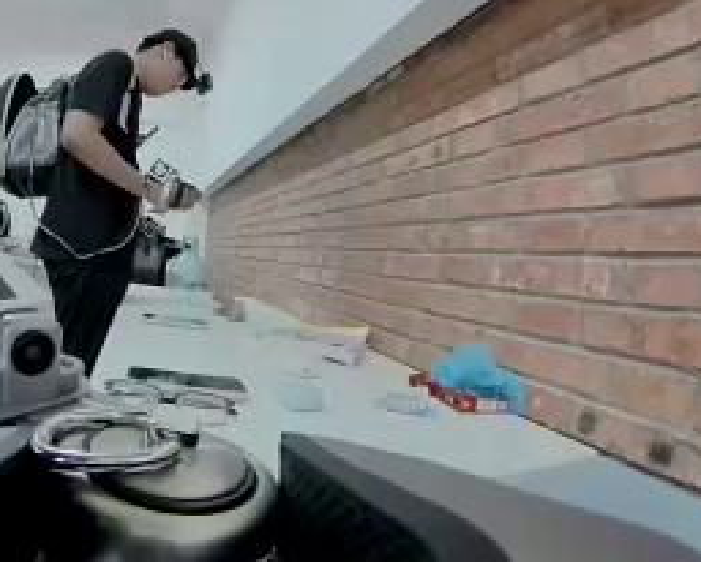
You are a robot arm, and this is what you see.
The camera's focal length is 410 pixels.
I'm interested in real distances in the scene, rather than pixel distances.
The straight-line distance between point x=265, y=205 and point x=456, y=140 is 122.3 cm.
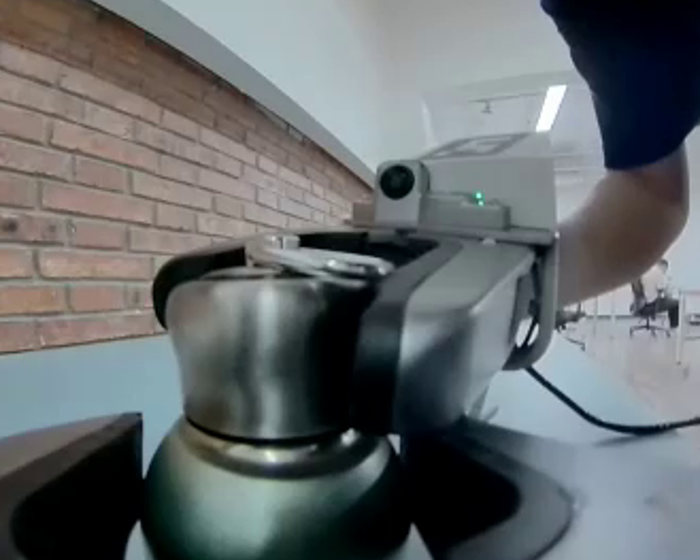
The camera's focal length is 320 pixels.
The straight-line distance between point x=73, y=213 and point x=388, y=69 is 198.5 cm.
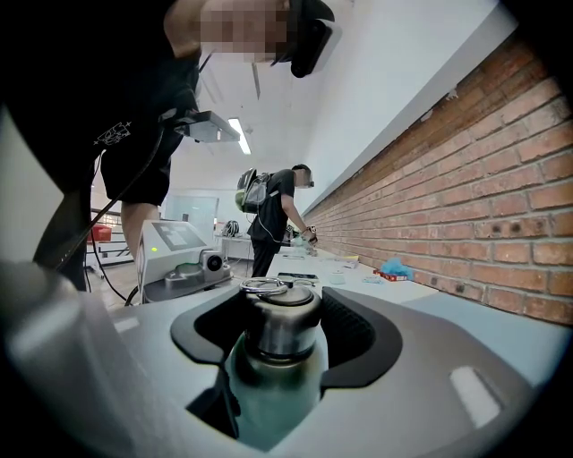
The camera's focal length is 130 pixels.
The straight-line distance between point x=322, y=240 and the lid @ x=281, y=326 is 173.5 cm.
